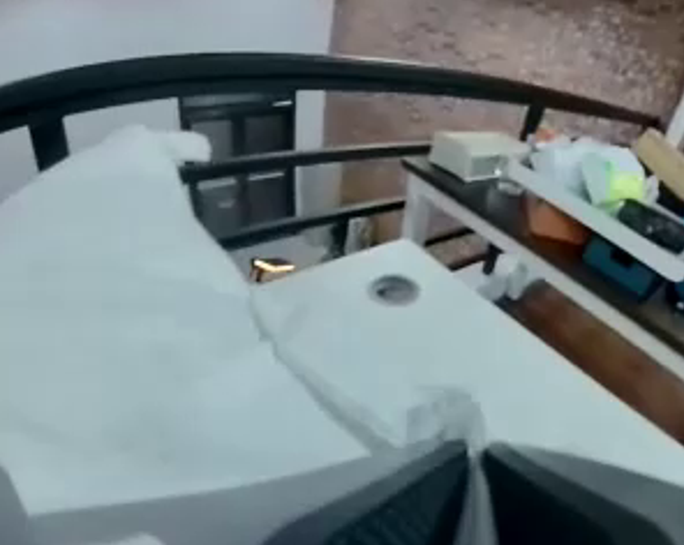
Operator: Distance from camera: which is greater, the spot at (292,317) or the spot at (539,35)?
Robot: the spot at (539,35)
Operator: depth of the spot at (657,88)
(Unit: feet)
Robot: 5.1 ft
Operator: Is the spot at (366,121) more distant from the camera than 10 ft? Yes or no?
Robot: yes
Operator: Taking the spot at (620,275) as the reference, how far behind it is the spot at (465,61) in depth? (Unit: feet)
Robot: 8.8 ft
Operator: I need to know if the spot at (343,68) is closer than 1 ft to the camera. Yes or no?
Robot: no
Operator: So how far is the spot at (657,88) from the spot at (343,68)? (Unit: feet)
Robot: 7.9 ft
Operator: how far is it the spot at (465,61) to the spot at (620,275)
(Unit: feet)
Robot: 11.6 ft
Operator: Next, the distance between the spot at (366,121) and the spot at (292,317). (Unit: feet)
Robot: 17.0 ft
